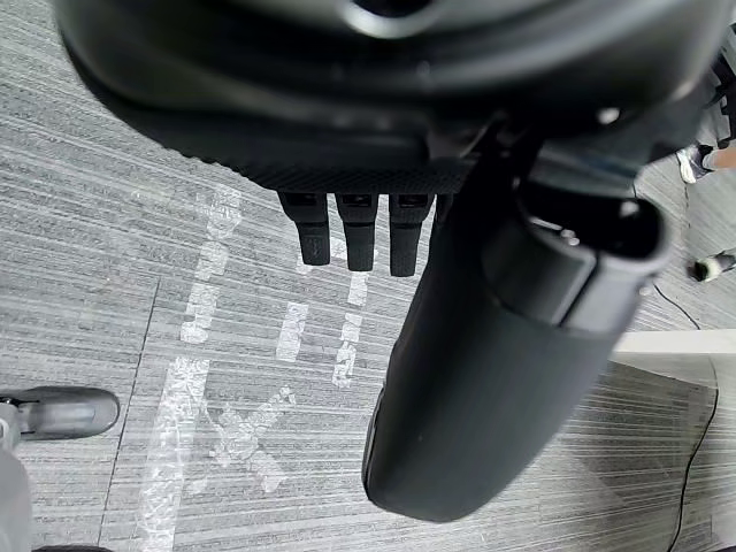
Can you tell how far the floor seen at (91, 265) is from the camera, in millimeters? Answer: 493mm
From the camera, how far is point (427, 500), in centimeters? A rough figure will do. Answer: 7cm
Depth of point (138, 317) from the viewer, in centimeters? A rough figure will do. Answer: 53cm
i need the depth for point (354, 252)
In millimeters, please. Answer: 178mm
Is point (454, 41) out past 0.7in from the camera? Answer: yes
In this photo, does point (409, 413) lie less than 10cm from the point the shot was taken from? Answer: yes
